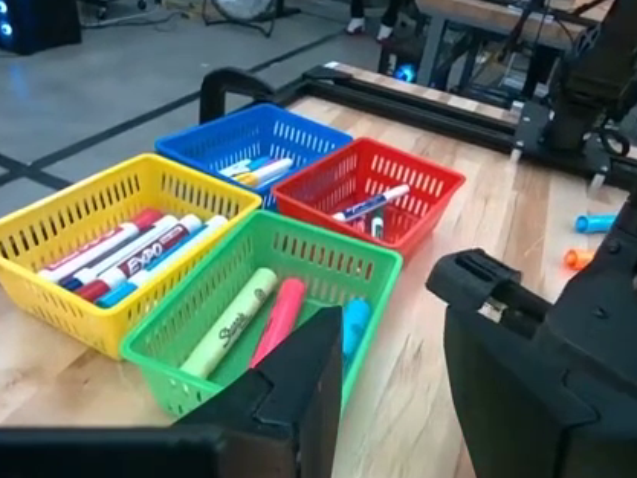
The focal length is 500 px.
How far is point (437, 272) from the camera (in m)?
0.26
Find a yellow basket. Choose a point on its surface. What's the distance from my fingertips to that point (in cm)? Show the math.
Where the fingertips would meet: pixel (398, 330), depth: about 11.0 cm
Yellow basket: pixel (25, 240), depth: about 31.5 cm
Forward = object depth - fingertip depth = 31.5 - 11.0 = 20.5 cm
Right of the fingertips: about -22.0 cm
Down from the fingertips: about -2.2 cm
Total distance = sqrt(forward^2 + right^2 + down^2) = sqrt(20.5^2 + (-22.0)^2 + (-2.2)^2) = 30.2 cm
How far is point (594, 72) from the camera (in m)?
0.56
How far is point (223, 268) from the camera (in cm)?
32.3
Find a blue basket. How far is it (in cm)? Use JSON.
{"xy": [260, 132], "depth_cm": 51.9}
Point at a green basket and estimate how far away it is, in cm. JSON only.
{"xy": [347, 269], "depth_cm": 35.2}
